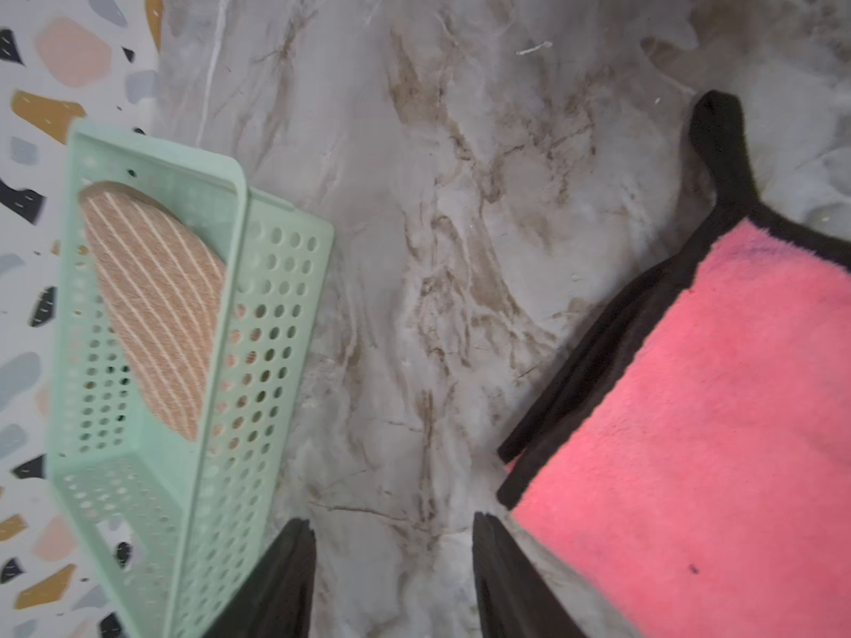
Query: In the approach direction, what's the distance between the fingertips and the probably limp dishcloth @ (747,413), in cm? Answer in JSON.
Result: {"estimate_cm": 5}
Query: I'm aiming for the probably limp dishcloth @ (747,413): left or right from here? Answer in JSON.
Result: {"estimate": "right"}
